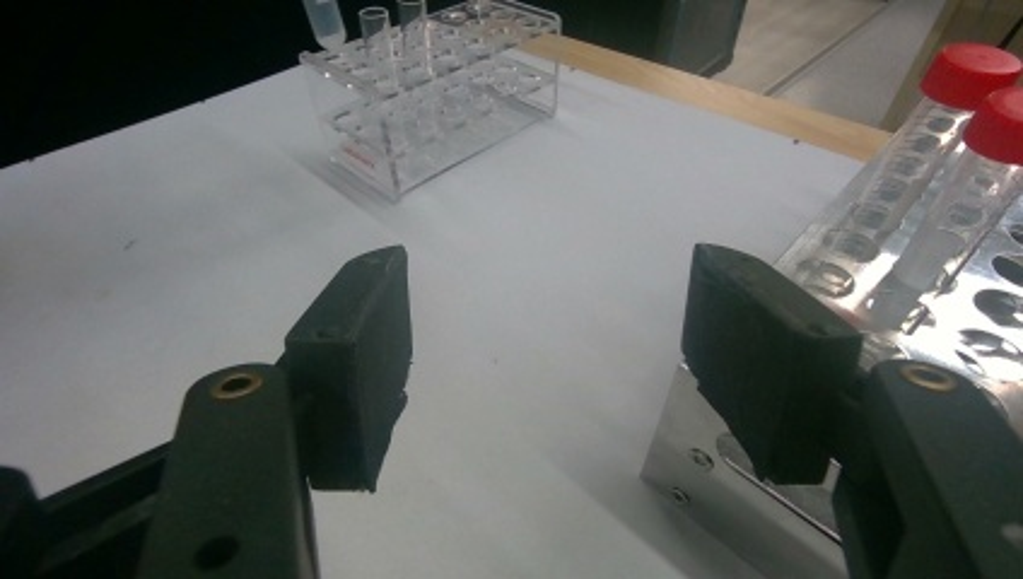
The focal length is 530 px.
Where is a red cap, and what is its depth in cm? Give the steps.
Pixel: (975, 68)
Opposite edges: (956, 108), (986, 47)
Apparent size = √((986 − 956)² + (108 − 47)²) = 68 px
True size ≈ 2.0 cm
Depth = focal length × true size / apparent size = 530 × 2.0 / 68 = 15.6 cm
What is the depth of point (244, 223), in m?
0.322
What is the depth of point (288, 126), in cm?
40.5
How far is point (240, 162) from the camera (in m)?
0.371
